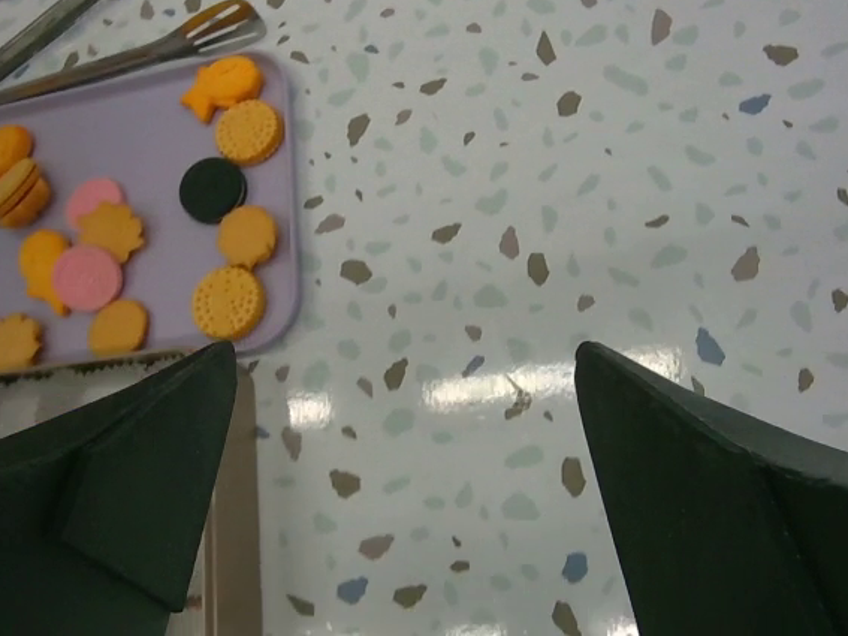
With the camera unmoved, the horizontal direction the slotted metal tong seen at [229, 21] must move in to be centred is right.
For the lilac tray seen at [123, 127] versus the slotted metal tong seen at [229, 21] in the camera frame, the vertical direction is down.
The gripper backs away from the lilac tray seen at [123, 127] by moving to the right.
